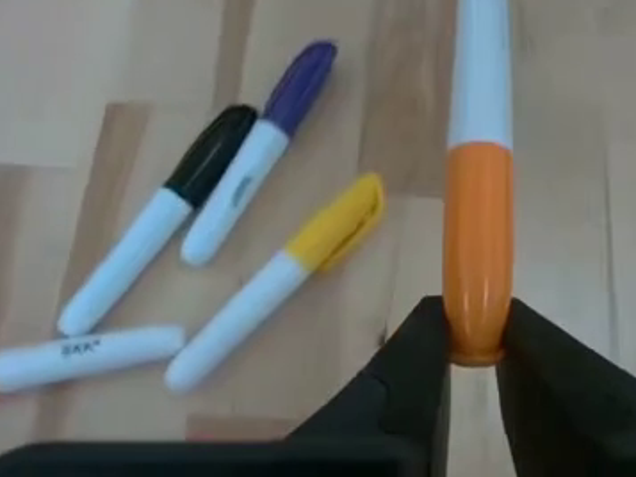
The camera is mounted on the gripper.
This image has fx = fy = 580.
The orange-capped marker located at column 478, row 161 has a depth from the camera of 9.7 cm.
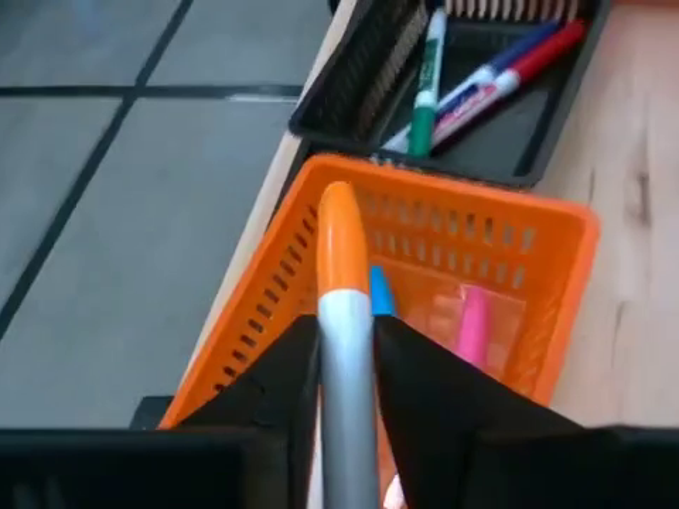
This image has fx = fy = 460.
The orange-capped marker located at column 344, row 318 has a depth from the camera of 10.1 cm.
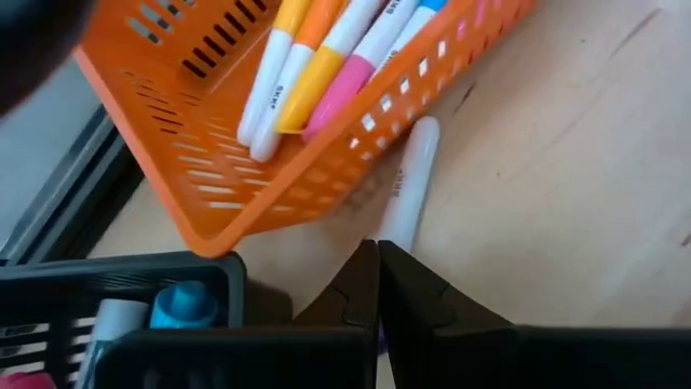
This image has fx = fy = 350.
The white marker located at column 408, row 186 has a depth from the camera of 12.2 cm.
